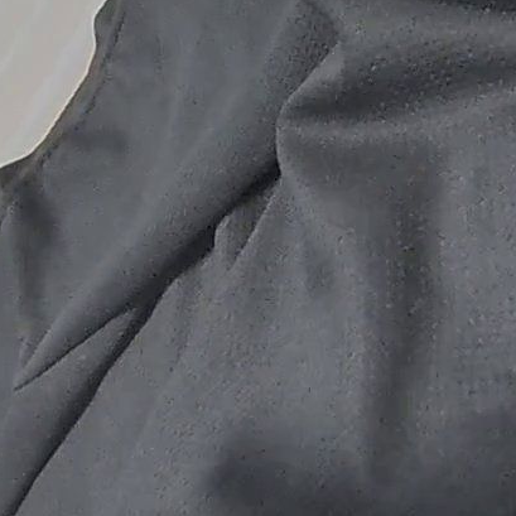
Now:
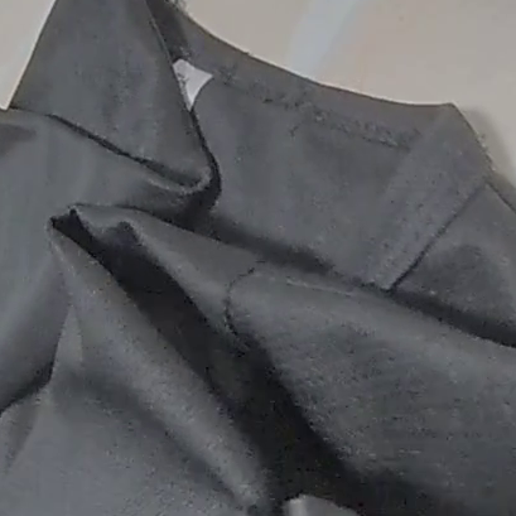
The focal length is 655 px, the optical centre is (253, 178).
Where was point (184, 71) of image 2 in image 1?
out of view
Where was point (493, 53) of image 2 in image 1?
out of view
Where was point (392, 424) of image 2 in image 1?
out of view
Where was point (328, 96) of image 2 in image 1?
out of view
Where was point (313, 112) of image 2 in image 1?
out of view
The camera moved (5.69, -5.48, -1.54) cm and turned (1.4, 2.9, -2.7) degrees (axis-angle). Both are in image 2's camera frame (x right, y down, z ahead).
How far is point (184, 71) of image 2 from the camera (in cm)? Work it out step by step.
Match in image 1: out of view, so can't triangulate
Estimated depth ≈ 18.9 cm
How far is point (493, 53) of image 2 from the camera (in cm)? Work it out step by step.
Match in image 1: out of view, so can't triangulate
Estimated depth ≈ 12.1 cm
